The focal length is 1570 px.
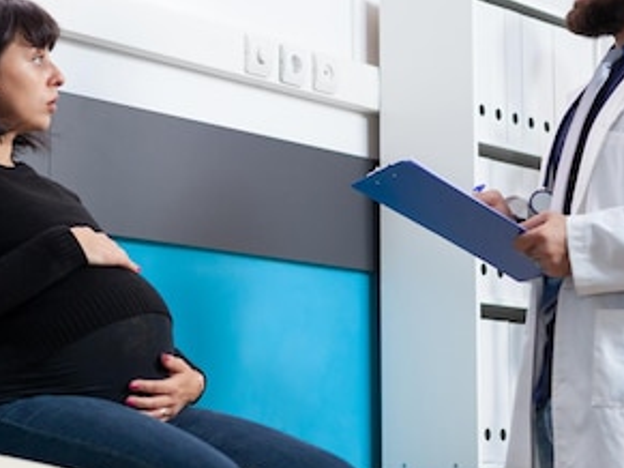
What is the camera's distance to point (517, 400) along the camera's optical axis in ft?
8.08

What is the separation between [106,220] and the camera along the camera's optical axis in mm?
2680

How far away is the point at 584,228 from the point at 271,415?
3.18 ft

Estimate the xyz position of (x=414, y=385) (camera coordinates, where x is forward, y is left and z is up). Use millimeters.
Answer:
(3263, -211, -310)

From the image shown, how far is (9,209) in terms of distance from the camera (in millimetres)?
2279

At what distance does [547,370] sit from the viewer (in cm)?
243

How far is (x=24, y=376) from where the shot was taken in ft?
7.21

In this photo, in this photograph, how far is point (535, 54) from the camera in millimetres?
3412

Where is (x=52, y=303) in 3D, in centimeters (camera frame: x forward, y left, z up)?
(224, 37, -10)

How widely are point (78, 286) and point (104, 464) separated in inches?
12.4

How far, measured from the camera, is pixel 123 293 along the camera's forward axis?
2311mm

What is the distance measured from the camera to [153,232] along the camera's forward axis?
2.78 metres

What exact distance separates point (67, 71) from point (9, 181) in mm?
376

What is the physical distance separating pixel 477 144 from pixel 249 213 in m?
0.51

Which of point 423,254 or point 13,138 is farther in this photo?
point 423,254

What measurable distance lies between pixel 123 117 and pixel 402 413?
0.94 metres

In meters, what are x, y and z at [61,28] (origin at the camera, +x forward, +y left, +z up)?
(2.61, 0.42, 0.34)

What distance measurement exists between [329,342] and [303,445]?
87cm

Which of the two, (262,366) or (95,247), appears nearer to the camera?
(95,247)

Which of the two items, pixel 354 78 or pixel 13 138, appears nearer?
pixel 13 138

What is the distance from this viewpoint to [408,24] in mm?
3334
